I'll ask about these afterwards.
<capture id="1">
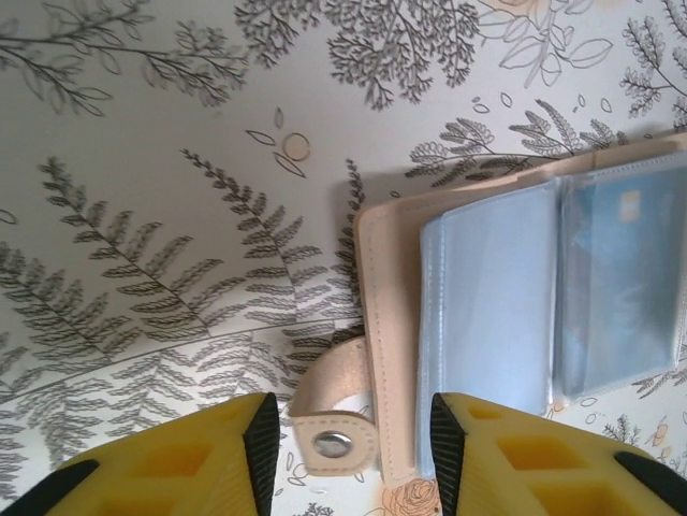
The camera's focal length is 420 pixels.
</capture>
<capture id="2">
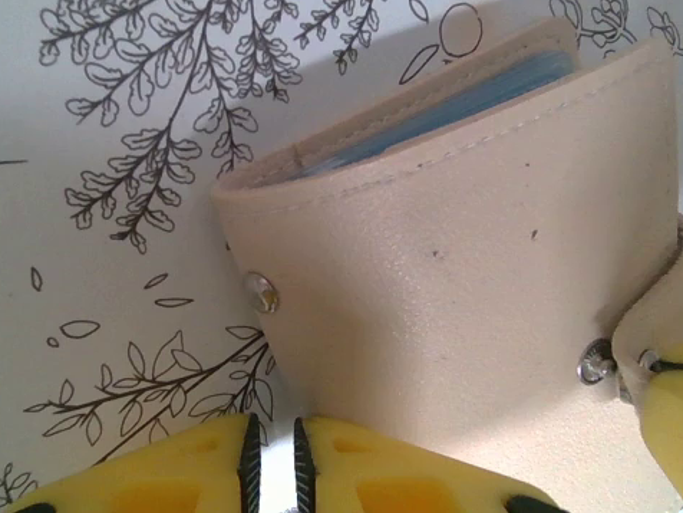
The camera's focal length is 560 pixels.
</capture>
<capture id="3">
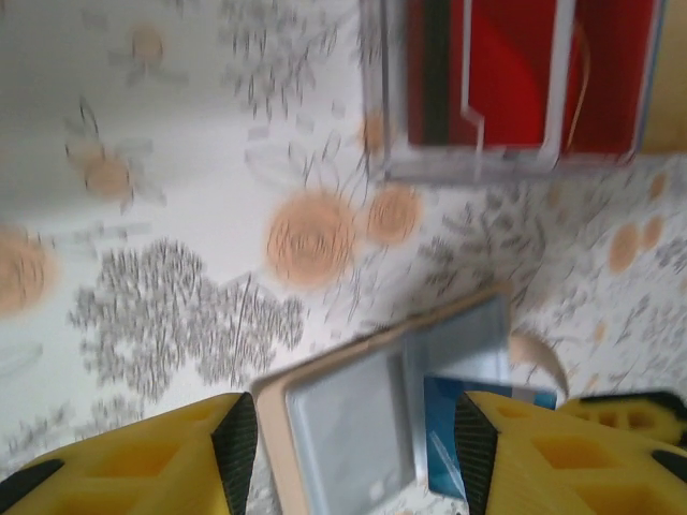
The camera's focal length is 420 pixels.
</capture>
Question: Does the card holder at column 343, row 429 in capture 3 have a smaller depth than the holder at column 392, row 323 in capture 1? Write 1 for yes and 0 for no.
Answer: 0

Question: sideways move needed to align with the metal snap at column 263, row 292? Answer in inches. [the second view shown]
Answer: 0.1 left

